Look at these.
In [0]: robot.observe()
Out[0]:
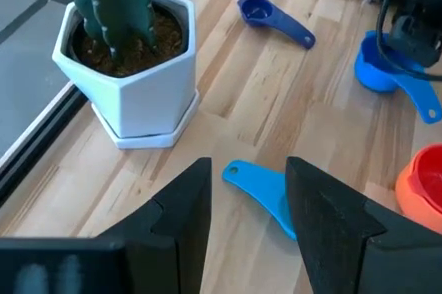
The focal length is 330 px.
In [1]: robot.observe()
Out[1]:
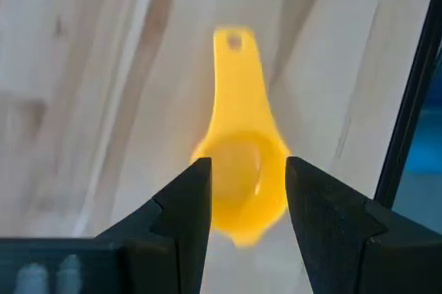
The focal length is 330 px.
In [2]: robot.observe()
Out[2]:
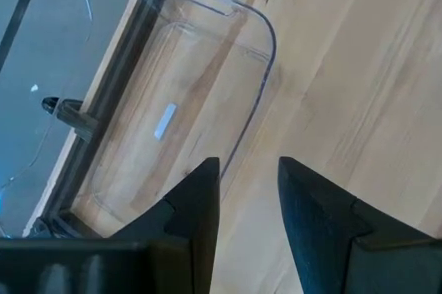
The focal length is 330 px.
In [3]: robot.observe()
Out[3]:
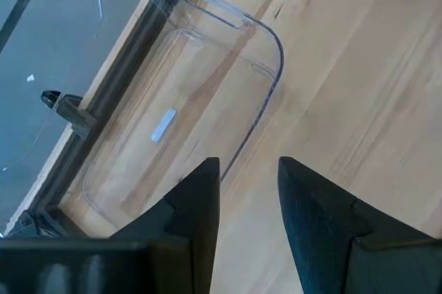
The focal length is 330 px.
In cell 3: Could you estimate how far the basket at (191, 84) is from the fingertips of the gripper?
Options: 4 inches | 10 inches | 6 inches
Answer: 10 inches
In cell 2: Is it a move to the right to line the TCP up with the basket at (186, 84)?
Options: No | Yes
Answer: No
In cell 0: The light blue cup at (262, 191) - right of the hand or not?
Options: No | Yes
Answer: Yes
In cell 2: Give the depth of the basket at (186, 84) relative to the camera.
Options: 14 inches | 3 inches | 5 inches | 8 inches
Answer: 14 inches
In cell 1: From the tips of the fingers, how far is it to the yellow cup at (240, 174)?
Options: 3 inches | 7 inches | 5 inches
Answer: 5 inches
